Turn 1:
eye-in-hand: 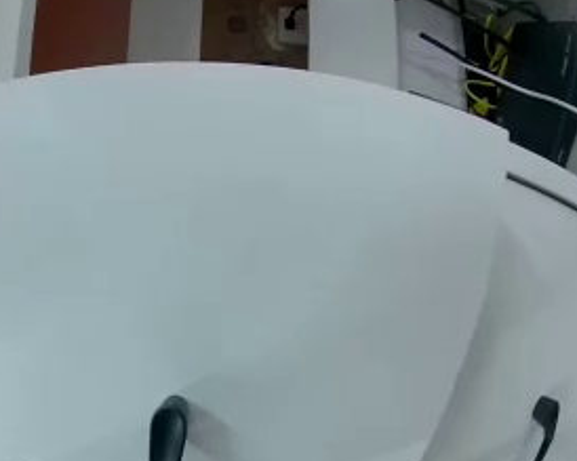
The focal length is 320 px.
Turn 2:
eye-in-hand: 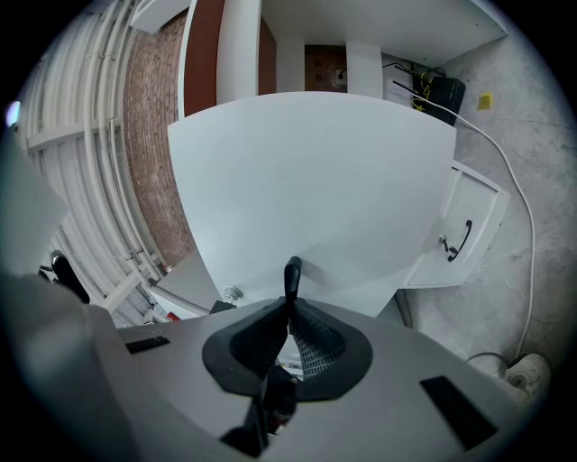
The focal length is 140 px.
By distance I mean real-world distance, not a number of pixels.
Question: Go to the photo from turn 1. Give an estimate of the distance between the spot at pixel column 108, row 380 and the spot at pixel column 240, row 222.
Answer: 6.9 cm.

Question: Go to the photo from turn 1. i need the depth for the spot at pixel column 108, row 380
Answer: 8.6 cm.

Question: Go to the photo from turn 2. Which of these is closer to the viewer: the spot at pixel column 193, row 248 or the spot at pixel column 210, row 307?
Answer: The spot at pixel column 210, row 307.

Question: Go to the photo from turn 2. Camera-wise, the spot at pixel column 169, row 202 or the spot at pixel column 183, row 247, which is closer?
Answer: The spot at pixel column 169, row 202.

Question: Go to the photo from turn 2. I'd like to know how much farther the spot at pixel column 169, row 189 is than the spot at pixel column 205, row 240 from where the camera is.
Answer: 78.6 cm.

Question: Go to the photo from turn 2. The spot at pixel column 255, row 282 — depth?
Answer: 12.5 cm.

